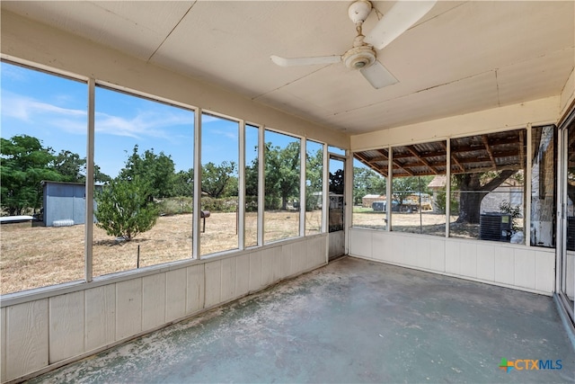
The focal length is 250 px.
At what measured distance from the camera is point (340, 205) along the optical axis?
5195mm

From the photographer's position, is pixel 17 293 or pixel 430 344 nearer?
pixel 17 293

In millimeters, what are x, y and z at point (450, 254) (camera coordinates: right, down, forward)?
(2673, 1031, 4055)

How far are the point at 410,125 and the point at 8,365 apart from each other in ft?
18.2

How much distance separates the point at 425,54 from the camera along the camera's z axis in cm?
225

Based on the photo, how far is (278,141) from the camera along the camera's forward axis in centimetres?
382

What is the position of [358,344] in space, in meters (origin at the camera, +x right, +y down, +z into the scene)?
(0.63, 1.35, 2.19)

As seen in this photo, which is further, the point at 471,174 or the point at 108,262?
the point at 471,174

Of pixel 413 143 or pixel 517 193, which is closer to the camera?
pixel 517 193

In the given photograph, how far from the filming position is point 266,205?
11.8 feet

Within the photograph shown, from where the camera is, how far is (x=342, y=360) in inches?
78.3

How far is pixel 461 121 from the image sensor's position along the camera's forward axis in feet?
12.9

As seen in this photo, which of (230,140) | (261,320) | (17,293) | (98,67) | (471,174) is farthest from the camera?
(471,174)

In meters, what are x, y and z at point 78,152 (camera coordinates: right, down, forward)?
(-1.76, -0.33, 2.08)

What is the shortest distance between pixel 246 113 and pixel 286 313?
8.19ft

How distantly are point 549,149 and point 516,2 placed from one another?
2631 mm

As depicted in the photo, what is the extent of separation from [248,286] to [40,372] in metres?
1.94

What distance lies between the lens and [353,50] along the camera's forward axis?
170cm

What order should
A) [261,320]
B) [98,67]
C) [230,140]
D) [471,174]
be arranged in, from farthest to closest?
[471,174], [230,140], [261,320], [98,67]

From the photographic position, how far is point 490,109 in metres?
3.66

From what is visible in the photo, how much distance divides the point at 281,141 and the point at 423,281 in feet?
10.1

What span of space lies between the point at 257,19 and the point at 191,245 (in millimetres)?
2259

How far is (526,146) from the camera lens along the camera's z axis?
3.46 meters
